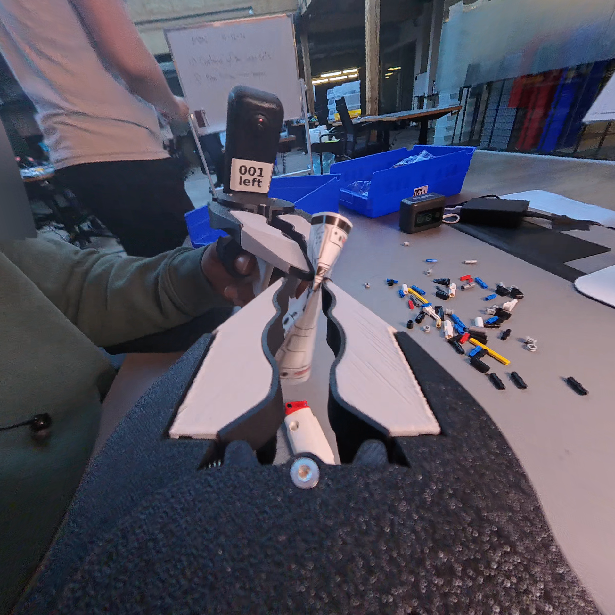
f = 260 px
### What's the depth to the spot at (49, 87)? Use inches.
The camera is 24.6 inches from the spot at (49, 87).

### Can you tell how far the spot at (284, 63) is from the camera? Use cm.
Its depth is about 197.9 centimeters.

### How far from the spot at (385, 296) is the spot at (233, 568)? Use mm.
Looks like 347 millimeters.

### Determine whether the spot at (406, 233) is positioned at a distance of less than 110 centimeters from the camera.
yes

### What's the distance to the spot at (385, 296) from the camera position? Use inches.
Looks like 14.2 inches.

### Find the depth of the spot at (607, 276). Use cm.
Its depth is about 32.0 centimeters.

